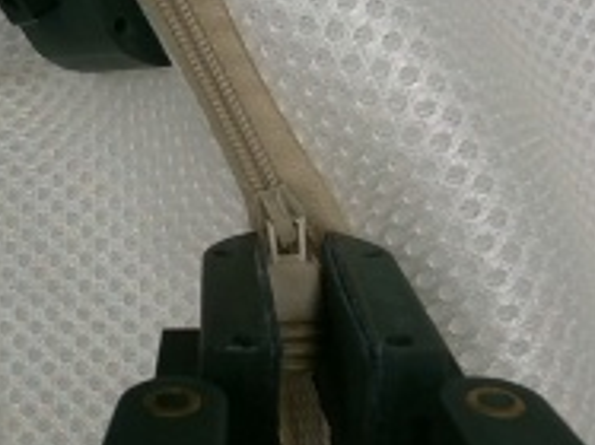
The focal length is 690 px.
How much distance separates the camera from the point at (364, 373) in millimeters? approx. 75 mm
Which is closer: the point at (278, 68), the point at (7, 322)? the point at (278, 68)
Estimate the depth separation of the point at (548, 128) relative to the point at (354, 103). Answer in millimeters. approx. 51 mm
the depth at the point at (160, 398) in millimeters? approx. 69 mm
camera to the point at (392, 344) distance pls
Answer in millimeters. approx. 74 mm
